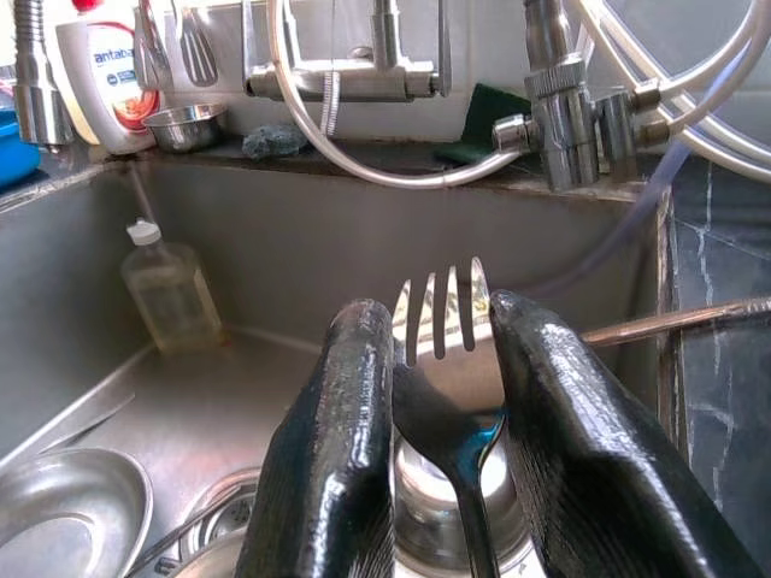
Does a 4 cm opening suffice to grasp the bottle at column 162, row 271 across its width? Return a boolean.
false
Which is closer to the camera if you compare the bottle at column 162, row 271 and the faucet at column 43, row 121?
the faucet
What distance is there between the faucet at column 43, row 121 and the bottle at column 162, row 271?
about 27 cm
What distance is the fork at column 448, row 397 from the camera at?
about 9 cm
